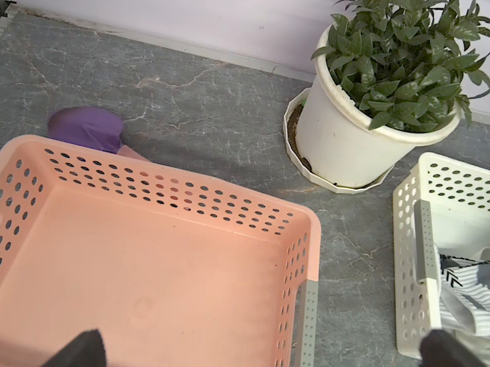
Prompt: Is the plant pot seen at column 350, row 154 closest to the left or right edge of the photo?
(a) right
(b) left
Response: a

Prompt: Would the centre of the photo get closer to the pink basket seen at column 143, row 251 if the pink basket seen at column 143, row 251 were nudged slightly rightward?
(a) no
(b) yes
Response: b

